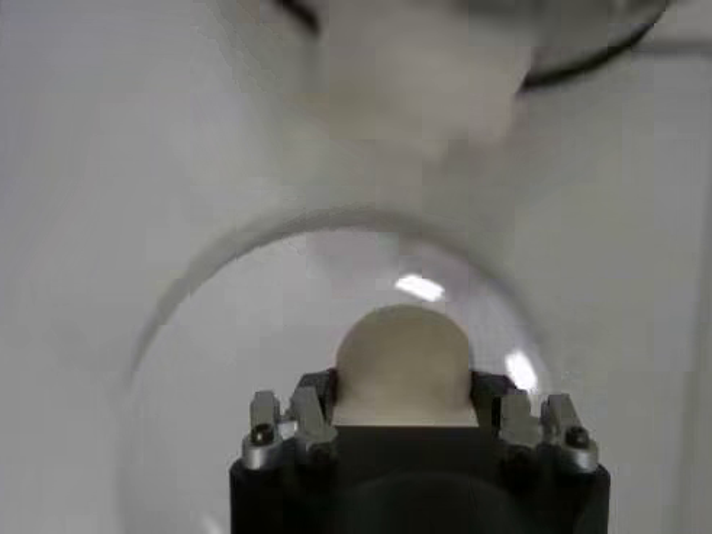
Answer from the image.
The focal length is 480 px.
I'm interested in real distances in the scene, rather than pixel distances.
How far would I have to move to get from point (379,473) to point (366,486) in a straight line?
8 millimeters.

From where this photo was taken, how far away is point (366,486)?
133 millimeters.

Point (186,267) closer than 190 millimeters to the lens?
Nope.

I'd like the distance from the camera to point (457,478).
136 millimeters.

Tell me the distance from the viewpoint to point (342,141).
373 millimeters.

